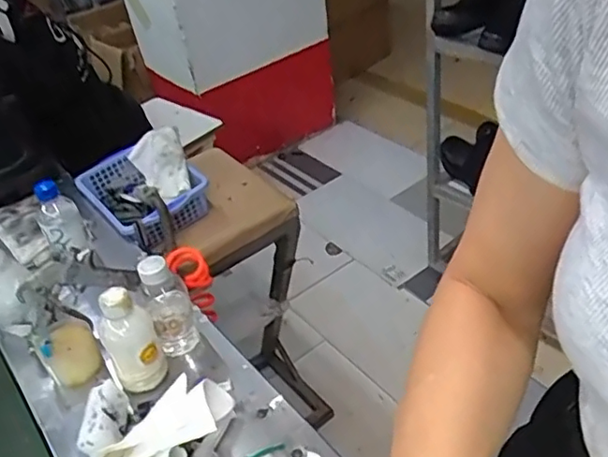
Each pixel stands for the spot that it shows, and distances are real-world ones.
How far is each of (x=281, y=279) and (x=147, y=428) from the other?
657 millimetres

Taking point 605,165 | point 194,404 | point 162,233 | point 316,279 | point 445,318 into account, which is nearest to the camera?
point 605,165

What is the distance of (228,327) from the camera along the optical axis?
54.39 inches

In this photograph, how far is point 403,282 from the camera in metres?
1.95

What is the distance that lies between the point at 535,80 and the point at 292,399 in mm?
1431

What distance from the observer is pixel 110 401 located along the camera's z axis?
25.59 inches

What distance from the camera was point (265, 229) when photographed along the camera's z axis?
3.448 feet

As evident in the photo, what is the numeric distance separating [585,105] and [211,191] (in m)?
0.90

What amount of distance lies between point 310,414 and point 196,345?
0.87 metres

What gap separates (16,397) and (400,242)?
151.0 centimetres

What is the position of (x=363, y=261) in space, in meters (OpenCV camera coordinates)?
(0.210, 0.116, 2.084)

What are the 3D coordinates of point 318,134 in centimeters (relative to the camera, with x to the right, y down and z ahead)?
(7.0, -43.8, 278.3)

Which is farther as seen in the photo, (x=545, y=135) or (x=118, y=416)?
(x=118, y=416)

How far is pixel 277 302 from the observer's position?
1.42m

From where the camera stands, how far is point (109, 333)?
25.66 inches

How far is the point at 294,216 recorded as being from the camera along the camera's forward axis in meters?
1.07

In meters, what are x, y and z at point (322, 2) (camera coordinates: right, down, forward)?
(0.083, -1.003, 2.662)

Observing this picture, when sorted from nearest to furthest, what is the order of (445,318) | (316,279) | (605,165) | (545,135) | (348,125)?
(605,165), (545,135), (445,318), (316,279), (348,125)

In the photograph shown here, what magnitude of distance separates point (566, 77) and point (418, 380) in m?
0.18

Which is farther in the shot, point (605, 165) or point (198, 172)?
point (198, 172)

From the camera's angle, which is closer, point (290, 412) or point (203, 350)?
point (290, 412)

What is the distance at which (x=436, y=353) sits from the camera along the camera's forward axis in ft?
1.16

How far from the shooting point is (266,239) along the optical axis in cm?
106.2
